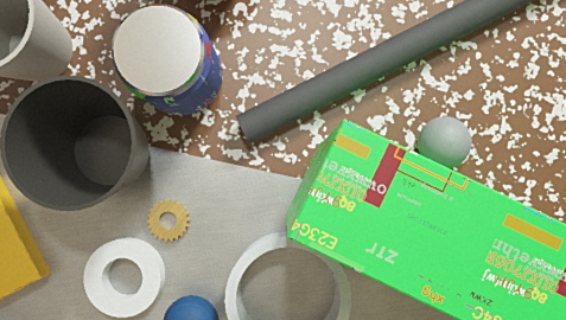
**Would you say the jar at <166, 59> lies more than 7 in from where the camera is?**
Yes.

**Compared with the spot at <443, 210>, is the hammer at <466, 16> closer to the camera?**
No.

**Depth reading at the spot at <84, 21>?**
Approx. 20.1 in.

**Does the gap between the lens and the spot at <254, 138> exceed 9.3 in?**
Yes.

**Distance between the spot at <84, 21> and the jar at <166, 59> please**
Approx. 5.6 in.

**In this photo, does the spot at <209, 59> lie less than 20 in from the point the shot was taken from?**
Yes.

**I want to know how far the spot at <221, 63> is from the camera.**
Approx. 20.0 in.

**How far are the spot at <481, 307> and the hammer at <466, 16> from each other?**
Approx. 10.8 in.

